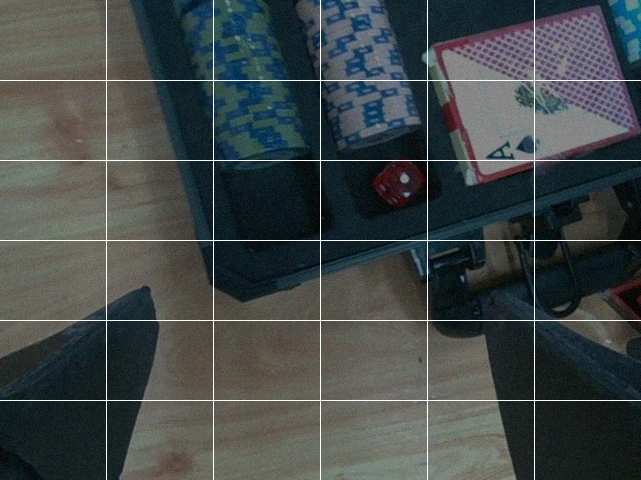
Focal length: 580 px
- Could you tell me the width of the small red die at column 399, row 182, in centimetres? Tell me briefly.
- Around 2.2 centimeters, I'd say.
